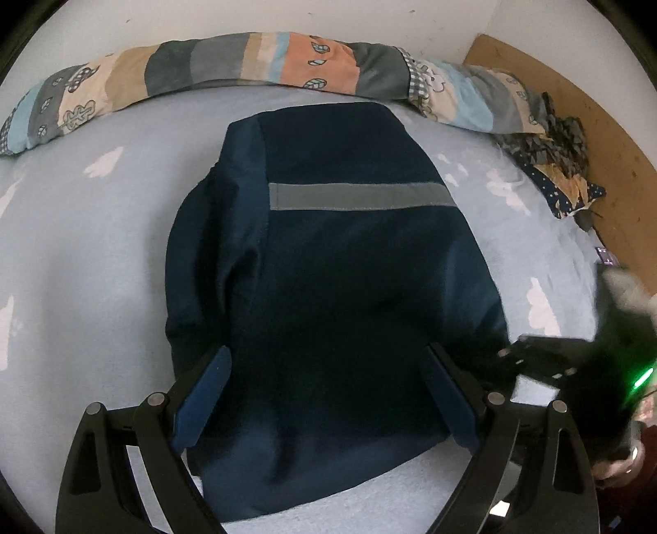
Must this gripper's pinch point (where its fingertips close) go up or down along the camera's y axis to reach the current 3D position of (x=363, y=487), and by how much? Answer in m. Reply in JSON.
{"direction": "down", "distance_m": 0.115}

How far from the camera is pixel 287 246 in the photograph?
15.2 centimetres

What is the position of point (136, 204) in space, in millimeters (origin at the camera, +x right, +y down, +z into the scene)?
(-216, -81, 219)

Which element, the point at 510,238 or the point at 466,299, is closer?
the point at 466,299

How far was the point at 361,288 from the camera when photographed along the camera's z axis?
0.15 meters

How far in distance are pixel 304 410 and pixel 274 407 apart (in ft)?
0.05

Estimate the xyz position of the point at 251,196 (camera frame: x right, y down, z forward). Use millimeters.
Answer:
(-50, -52, 157)

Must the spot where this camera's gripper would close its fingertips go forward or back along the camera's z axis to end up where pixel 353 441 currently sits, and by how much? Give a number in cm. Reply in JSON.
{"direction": "back", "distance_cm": 2.4}

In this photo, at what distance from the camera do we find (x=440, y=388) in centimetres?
8.5

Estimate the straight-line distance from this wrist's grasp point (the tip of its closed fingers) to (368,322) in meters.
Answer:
0.03

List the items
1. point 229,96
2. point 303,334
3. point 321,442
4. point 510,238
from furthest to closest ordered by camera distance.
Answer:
point 229,96
point 510,238
point 303,334
point 321,442

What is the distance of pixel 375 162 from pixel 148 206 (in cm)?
23.9

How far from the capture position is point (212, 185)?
6.69 inches

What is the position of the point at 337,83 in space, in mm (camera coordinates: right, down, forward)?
(25, -431, 448)

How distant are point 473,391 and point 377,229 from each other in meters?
0.12

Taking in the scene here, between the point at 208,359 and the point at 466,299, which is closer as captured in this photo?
the point at 208,359

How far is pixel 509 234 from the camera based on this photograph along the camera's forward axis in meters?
0.32

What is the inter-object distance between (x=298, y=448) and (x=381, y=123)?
0.915 feet

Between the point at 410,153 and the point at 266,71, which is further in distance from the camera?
the point at 266,71

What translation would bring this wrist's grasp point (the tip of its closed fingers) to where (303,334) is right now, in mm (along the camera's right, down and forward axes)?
(-12, -3, 3)

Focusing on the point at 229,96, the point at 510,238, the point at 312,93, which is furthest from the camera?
the point at 312,93

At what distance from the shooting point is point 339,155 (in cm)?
19.1

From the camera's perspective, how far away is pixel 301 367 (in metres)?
0.12

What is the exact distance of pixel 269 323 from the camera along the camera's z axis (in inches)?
5.22

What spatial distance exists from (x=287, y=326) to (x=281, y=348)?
1.2cm

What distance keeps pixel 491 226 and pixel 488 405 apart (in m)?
0.34

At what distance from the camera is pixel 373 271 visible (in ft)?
0.52
